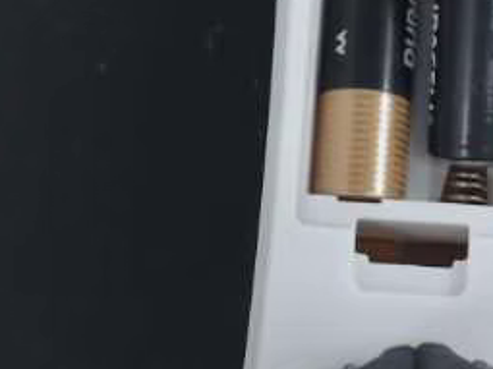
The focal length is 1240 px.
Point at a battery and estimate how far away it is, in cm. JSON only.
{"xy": [370, 12], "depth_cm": 16.8}
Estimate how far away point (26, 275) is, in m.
0.192
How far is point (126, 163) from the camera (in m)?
0.193
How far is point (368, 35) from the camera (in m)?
0.168
